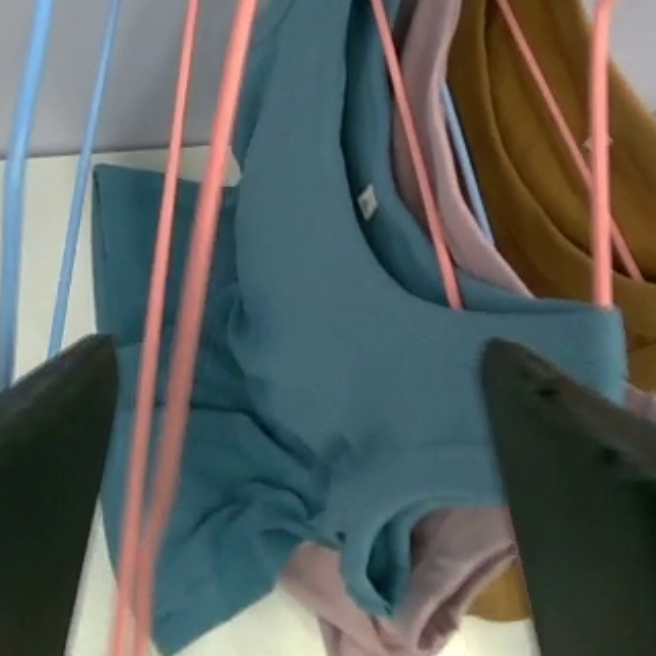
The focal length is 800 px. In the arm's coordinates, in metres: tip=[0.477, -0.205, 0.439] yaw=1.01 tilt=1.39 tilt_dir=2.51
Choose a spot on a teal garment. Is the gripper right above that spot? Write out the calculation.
Teal garment: at (361, 365)
Spot straight below the gripper: (67, 589)
Offset right in the picture ≈ 0.098 m
Offset up in the picture ≈ 0.081 m
Picture right, in the arm's axes = (cos(yaw), sin(yaw)) = (cos(1.01), sin(1.01)) = (0.532, 0.847)
Picture up, in the arm's axes = (-sin(yaw), cos(yaw)) = (-0.847, 0.532)
Move = offset right × picture right + offset up × picture up = 0.098 × (0.532, 0.847) + 0.081 × (-0.847, 0.532) = (-0.016, 0.126) m
Target = tip + move = (0.477, -0.205) + (-0.016, 0.126) = (0.461, -0.079) m
Distance to move = √((-0.016)² + 0.126²) = 0.127 m
Lined up (within 0.02 m)? 0.127 ≥ 0.02, so no
